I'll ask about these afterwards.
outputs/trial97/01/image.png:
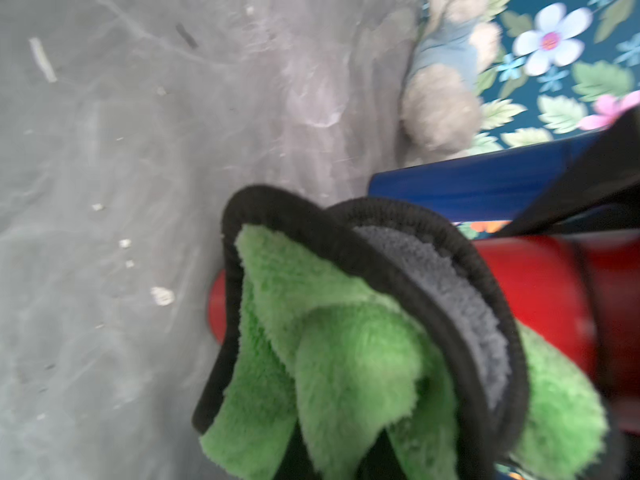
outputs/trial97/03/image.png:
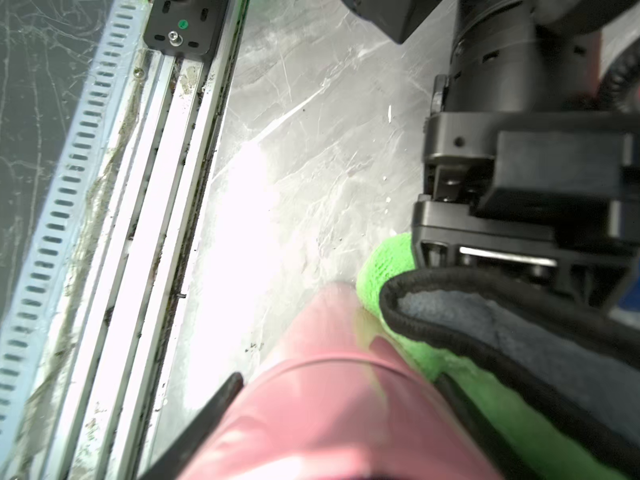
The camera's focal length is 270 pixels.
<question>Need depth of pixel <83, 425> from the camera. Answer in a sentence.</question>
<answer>Measured from the camera, pixel <83, 425> is 242 millimeters away.</answer>
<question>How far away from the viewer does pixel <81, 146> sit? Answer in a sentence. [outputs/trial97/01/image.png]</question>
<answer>From the lens, pixel <81, 146> is about 144 millimeters away.</answer>
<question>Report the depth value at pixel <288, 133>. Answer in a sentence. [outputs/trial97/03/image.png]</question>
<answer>The camera is separated from pixel <288, 133> by 282 millimeters.</answer>
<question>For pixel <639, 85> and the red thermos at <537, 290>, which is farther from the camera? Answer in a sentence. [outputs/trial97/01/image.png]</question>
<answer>Of pixel <639, 85> and the red thermos at <537, 290>, the more distant from the viewpoint is pixel <639, 85>.</answer>
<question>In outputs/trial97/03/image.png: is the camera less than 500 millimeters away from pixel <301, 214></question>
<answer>yes</answer>
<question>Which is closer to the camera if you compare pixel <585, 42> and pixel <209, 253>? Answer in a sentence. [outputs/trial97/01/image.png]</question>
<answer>Of the two, pixel <585, 42> and pixel <209, 253>, the one nearest the camera is pixel <209, 253>.</answer>
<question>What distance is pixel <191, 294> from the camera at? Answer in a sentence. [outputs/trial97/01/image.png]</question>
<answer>In camera coordinates, pixel <191, 294> has a depth of 182 millimeters.</answer>
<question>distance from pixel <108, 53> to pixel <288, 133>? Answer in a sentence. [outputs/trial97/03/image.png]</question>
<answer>The actual distance between pixel <108, 53> and pixel <288, 133> is close to 205 millimeters.</answer>
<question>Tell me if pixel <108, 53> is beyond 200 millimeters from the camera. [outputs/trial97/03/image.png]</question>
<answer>yes</answer>
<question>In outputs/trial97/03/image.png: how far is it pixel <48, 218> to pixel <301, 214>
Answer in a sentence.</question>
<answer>Pixel <301, 214> lies at a distance from pixel <48, 218> of about 238 millimeters.</answer>
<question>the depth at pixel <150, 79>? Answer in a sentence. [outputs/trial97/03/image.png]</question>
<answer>Pixel <150, 79> is at a depth of 284 millimeters.</answer>
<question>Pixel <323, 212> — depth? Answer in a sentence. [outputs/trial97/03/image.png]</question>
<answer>The distance from the camera to pixel <323, 212> comes out to 270 millimeters.</answer>
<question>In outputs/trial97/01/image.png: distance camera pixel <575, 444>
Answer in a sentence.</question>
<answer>From the lens, pixel <575, 444> is about 65 millimeters away.</answer>
